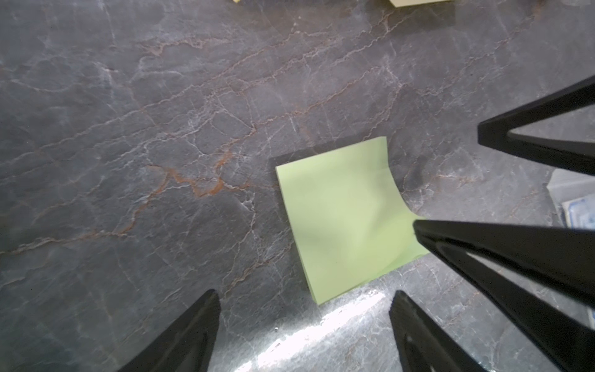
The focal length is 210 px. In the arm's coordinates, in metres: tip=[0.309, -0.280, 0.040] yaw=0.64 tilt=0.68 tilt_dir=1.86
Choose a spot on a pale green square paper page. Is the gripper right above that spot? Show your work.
Pale green square paper page: at (341, 218)
Where the gripper would land: (289, 283)
Gap right in the image ~ 0.032 m
Gap up in the image ~ 0.036 m
Image right, in the arm's axes = (cos(yaw), sin(yaw)) = (cos(0.64), sin(0.64)) = (0.802, 0.597)
Image up, in the arm's axes = (-sin(yaw), cos(yaw)) = (-0.597, 0.802)
Move = gap right * image right + gap up * image up = 0.032 * (0.802, 0.597) + 0.036 * (-0.597, 0.802) = (0.004, 0.048) m
New position = tip + move = (0.309, -0.280) + (0.004, 0.048) = (0.313, -0.232) m
Length of the move = sqrt(0.004**2 + 0.048**2) = 0.048 m
Lined up (within 0.02 m)? 0.048 >= 0.02, so no
